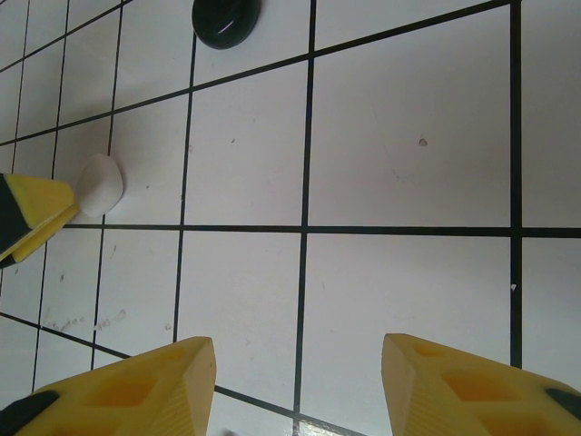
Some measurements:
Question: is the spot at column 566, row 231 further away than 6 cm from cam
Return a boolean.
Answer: True

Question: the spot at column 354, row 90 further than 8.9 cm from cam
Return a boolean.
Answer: True

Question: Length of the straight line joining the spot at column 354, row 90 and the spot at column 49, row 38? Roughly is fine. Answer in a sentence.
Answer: In the real scene, the spot at column 354, row 90 and the spot at column 49, row 38 are separated by 39 cm, point to point.

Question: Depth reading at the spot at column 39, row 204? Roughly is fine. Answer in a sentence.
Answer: The spot at column 39, row 204 sits 22 cm from the camera.

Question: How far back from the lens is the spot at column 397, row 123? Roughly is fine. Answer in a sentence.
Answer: The estimated depth of the spot at column 397, row 123 from the camera is 17 cm.

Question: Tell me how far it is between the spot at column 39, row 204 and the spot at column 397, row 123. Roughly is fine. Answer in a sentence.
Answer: The distance separating the spot at column 39, row 204 and the spot at column 397, row 123 is roughly 22 cm.

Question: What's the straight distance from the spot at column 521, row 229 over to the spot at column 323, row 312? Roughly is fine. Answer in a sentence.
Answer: Measured point to point, the spot at column 521, row 229 and the spot at column 323, row 312 are 10 cm apart.

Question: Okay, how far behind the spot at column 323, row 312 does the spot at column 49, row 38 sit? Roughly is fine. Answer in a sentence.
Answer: The distance from the camera to the spot at column 49, row 38 exceeds that to the spot at column 323, row 312 by 21 cm.

